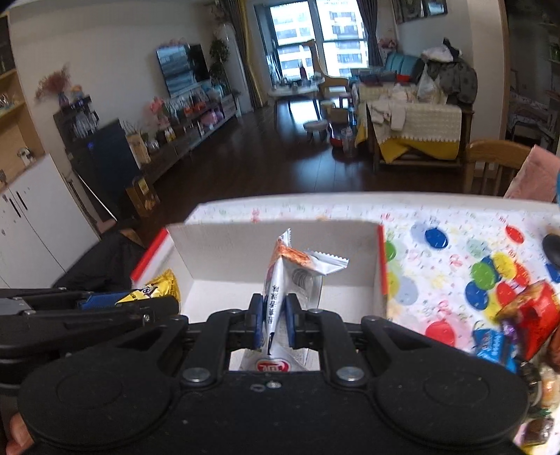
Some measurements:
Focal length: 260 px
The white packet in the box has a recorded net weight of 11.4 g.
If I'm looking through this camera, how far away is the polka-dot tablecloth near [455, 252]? Approximately 0.33 meters.
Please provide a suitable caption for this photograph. A gripper is positioned before a white box containing a packet on a colourfully spotted table.
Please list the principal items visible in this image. Black gripper, white box, shiny packets, spotted tablecloth, television, tables, chairs, window
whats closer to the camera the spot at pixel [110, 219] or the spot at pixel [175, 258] The spot at pixel [175, 258].
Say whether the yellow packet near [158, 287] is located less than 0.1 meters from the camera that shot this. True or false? False.
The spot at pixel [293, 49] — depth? Approximately 3.69 meters.
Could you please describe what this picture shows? The picture shows a black gripper in front of a white box holding a white packet, with other colourful packets on a spotted tablecloth to the right and a furnished living area in the background.
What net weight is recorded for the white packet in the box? The recorded net weight of the white packet is 11.4 g.
